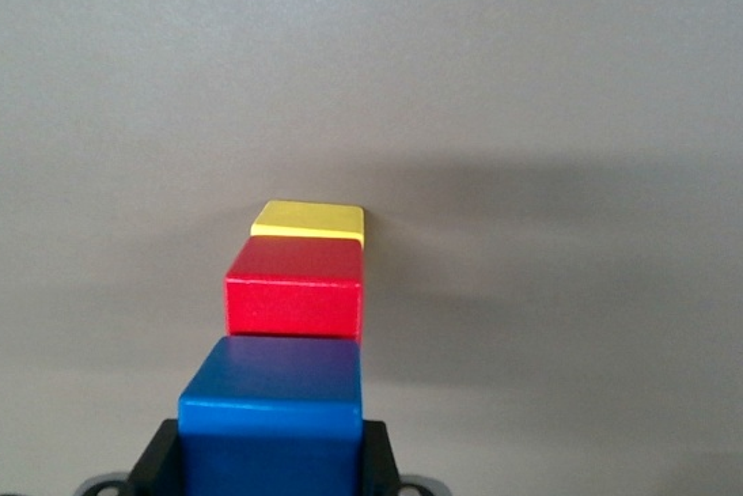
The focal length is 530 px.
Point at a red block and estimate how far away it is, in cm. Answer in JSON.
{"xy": [292, 287], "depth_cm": 17.5}
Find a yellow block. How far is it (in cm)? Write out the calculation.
Location: (309, 219)
Edge pixels: (258, 216), (364, 226)
Apparent size = √((364 − 258)² + (226 − 216)²) = 106 px
Real size ≈ 4.8 cm
Depth = focal length × real size / apparent size = 530 × 4.8 / 106 = 24.0 cm
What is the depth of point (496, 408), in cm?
30.2
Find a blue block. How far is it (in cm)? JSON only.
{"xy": [270, 440], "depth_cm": 13.4}
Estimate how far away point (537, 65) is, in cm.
23.9
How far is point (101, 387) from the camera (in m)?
0.317
